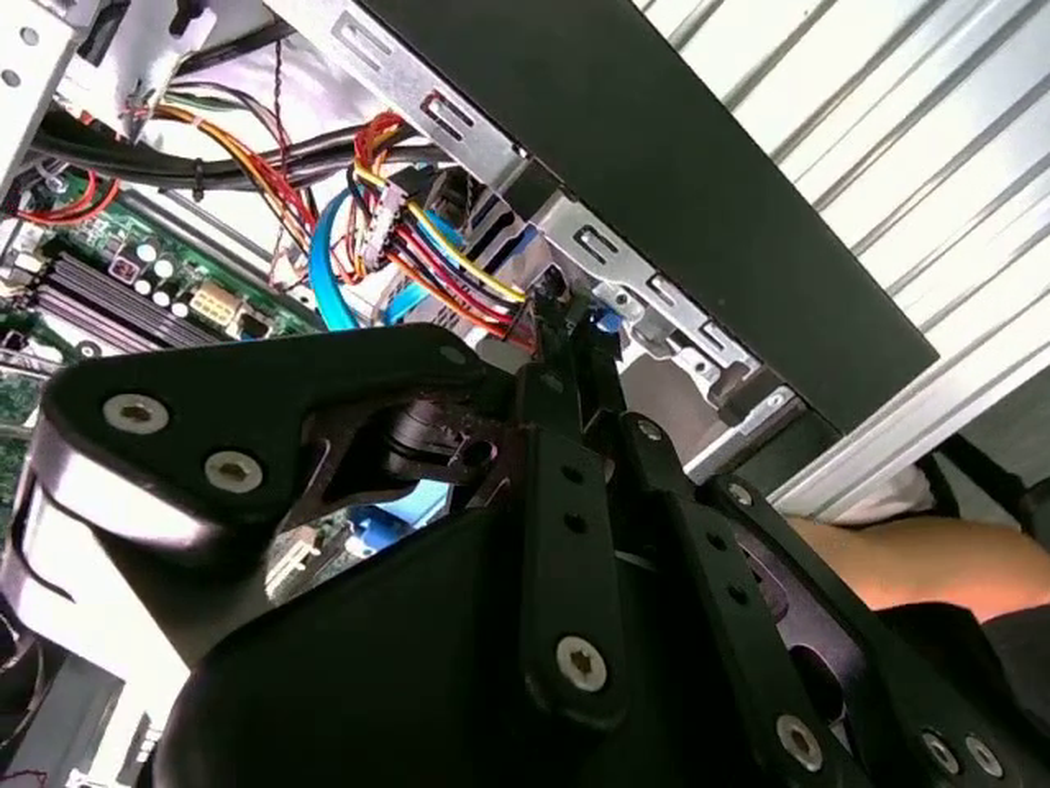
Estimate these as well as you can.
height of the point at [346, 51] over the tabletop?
165 mm
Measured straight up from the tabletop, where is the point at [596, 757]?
288 mm
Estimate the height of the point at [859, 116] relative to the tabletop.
0 mm
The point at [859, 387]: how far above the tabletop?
172 mm
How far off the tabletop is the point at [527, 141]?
170 mm
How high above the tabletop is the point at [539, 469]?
251 mm
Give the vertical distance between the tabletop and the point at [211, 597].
271 mm
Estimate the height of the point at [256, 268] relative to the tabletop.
0 mm
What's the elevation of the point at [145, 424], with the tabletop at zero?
260 mm
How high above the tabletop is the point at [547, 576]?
271 mm
